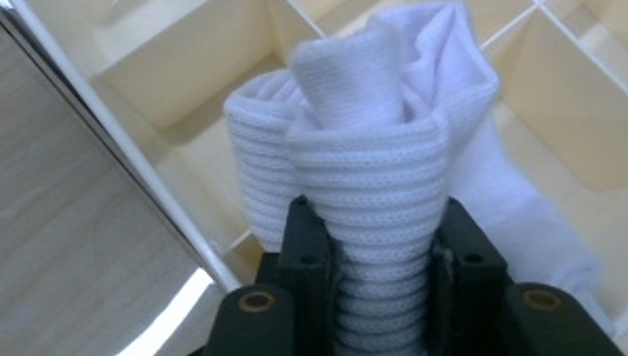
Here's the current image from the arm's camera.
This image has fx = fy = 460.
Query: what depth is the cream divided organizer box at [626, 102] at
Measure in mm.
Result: 130 mm
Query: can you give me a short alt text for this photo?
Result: gripper holding a white ribbed knit item over a divided box
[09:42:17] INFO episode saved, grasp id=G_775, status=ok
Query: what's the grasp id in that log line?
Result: G_775
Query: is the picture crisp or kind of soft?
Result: it's a bit soft and grainy, with not much fine detail.
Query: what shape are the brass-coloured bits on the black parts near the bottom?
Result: round, like little rings
